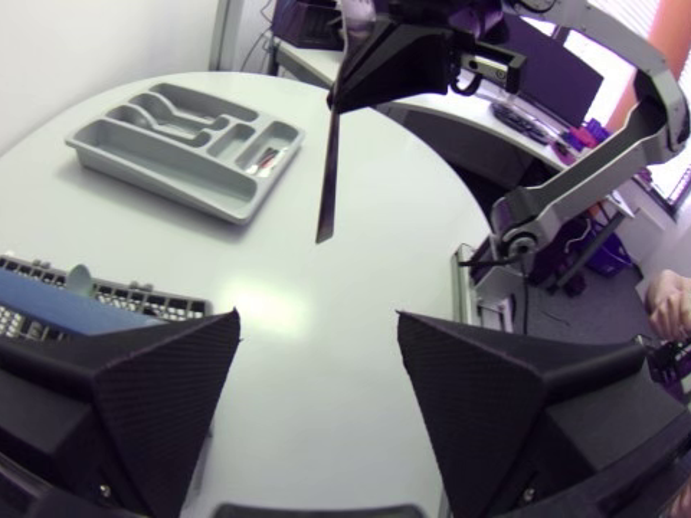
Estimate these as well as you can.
Question: What's the distance between point [416, 141] and point [294, 85]? Measure in centimeters.
Answer: 38 cm

Question: Work out how far point [586, 194] is from the camera's viewpoint. Measure in centimeters.
Answer: 33 cm

Question: How far does the camera sit from point [128, 413]? Measure in centimeters.
Answer: 4 cm

Question: Which one is more in the foreground, point [313, 297] or point [294, 85]?
Answer: point [313, 297]

